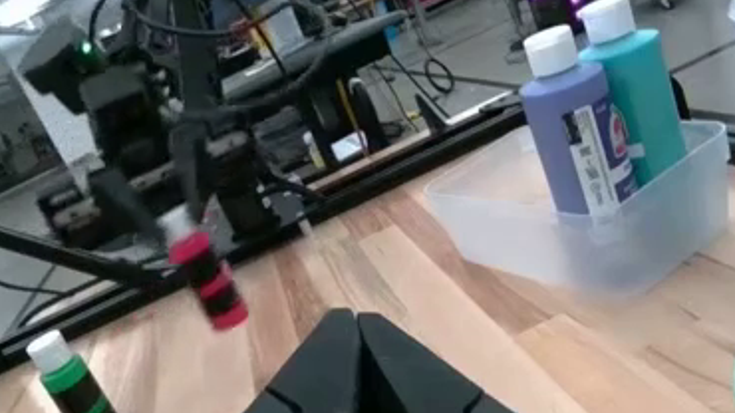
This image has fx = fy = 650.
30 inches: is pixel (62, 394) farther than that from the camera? No.
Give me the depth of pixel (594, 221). Approximately 15 inches.
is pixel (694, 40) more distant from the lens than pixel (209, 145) Yes.
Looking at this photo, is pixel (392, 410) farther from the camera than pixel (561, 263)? No.
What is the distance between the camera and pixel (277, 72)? Approximately 47 inches.
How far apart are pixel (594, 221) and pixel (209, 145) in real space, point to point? Approximately 12 inches.
